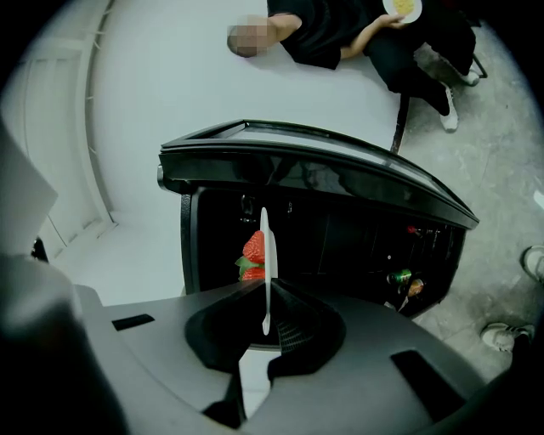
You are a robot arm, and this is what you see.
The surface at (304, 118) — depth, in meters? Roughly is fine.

Approx. 0.64 meters

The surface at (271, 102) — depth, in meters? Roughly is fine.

Approx. 0.60 meters

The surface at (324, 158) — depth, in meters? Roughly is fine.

Approx. 0.12 meters

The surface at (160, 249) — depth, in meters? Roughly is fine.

Approx. 0.83 meters

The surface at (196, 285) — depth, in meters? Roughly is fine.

Approx. 0.20 meters

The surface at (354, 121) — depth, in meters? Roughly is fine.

Approx. 0.61 meters

